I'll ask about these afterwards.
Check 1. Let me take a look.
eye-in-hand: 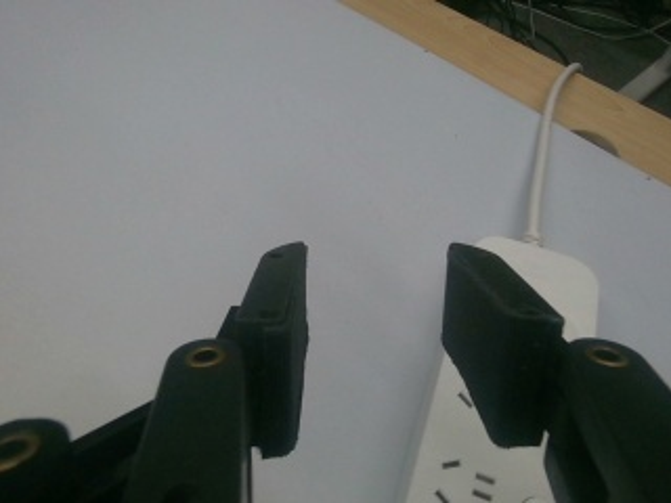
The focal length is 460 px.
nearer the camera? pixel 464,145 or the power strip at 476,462 The power strip at 476,462
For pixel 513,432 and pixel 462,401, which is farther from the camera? Pixel 462,401
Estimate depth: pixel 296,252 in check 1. 0.104 metres
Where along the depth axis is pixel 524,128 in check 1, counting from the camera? 0.338 metres
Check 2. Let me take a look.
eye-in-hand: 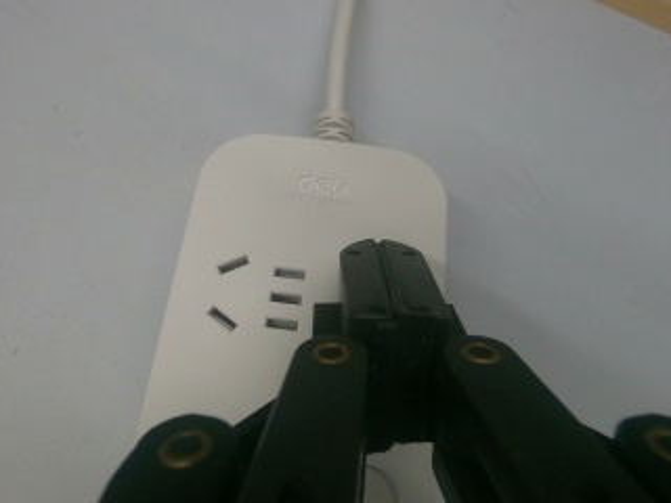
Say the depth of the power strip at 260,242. 0.115 metres
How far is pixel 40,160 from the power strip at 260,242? 0.094 metres
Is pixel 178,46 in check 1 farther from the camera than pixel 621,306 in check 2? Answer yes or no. Yes
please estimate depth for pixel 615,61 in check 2 0.180 metres
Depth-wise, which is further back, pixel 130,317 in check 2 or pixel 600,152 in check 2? Pixel 600,152 in check 2
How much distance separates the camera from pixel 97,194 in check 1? 0.302 metres
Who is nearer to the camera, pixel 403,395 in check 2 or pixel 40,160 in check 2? Pixel 403,395 in check 2
